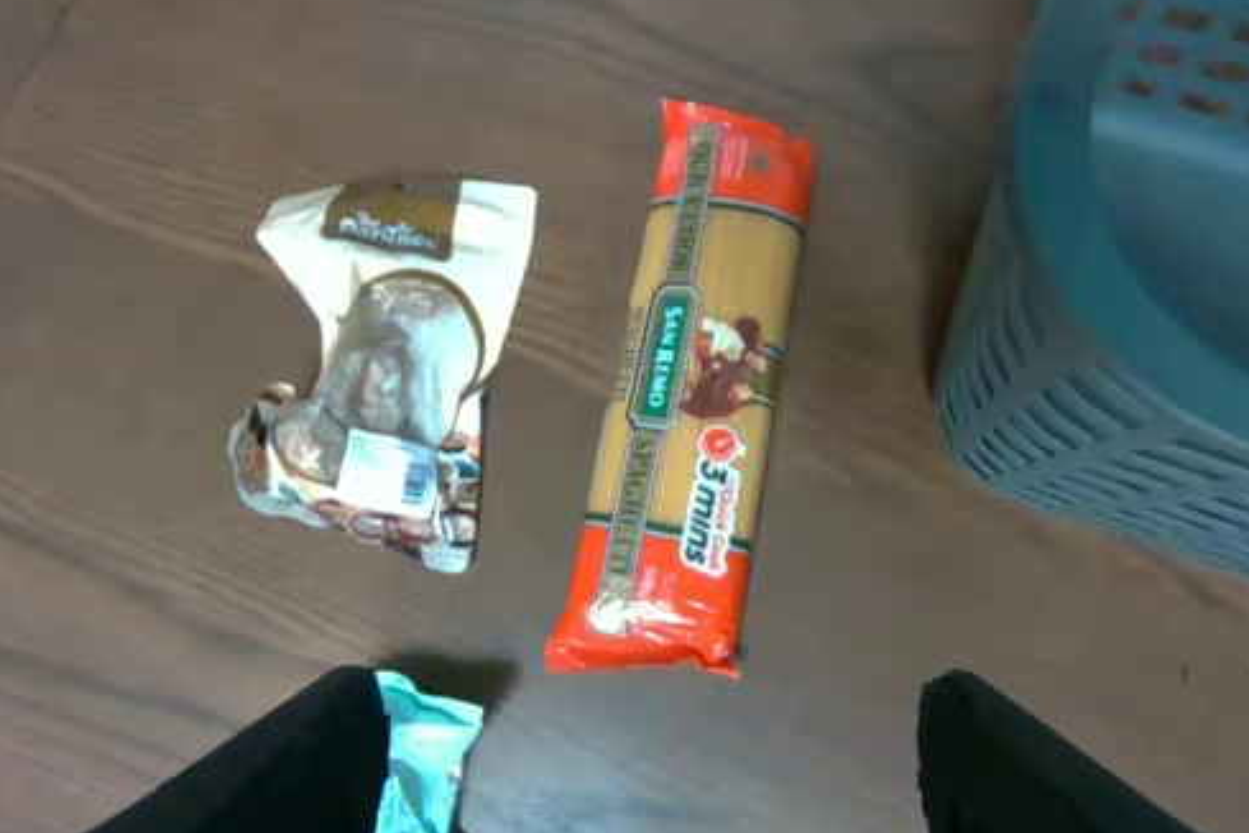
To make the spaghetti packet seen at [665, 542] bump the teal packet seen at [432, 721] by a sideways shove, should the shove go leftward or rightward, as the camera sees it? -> Leftward
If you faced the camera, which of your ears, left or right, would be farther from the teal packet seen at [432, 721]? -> Left
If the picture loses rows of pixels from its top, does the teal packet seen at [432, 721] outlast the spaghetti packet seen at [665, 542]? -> Yes
